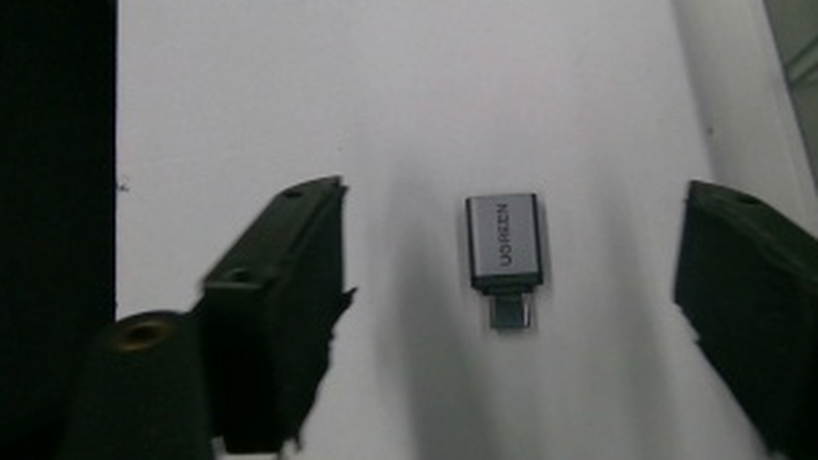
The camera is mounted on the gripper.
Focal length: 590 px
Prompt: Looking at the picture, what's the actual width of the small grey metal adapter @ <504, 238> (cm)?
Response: 1.3cm

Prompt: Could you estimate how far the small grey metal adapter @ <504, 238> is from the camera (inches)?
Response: 4.6in

